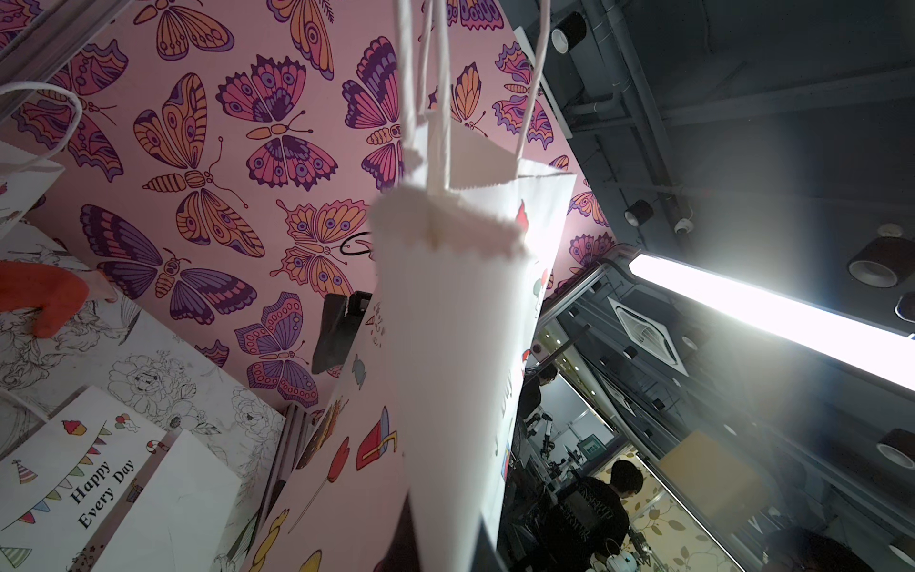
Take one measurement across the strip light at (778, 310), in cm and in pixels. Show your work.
Real size: about 6.3 cm
Endpoints: (770, 332), (784, 296)
Apparent size = sqrt((784 - 770)^2 + (332 - 296)^2) = 39 px
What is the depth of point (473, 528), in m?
0.067
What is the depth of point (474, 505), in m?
0.069
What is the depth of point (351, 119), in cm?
64.4
